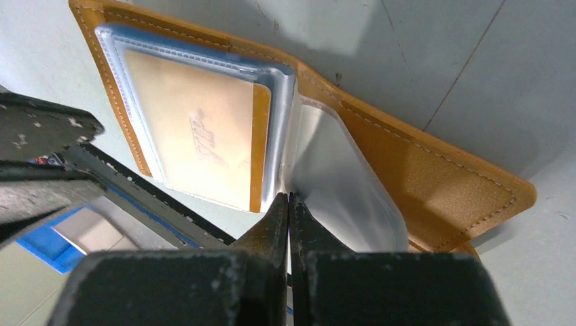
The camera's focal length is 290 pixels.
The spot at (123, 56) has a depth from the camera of 0.10 meters.
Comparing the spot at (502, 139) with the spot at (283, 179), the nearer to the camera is the spot at (502, 139).
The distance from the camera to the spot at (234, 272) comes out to 0.03 meters.
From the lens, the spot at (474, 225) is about 0.09 meters away.
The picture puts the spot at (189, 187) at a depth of 0.16 meters.
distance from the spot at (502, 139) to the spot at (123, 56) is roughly 0.12 meters
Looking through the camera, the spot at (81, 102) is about 0.22 meters away.
